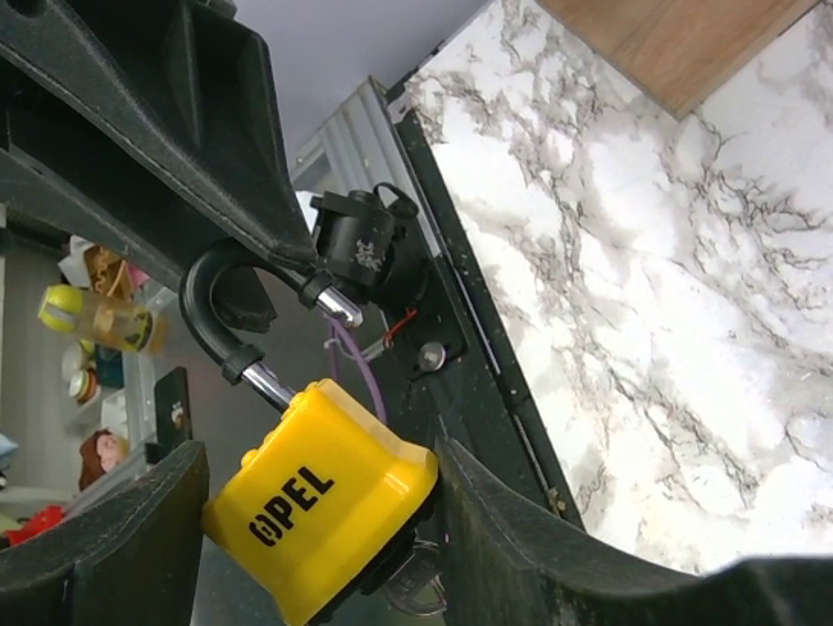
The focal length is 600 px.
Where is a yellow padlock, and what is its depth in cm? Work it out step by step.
Position in the image: (316, 503)
Endpoints: (249, 572), (382, 424)
Span in pixels = √((382 - 249)² + (572 - 424)²) = 199 px
Actual span ≈ 4.3 cm
Distance = focal length × actual span / span in pixels = 600 × 4.3 / 199 = 13.0 cm
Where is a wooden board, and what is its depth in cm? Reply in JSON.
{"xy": [678, 46], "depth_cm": 47.0}
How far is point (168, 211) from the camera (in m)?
0.158
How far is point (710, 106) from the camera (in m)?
0.456
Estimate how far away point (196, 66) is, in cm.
15.4
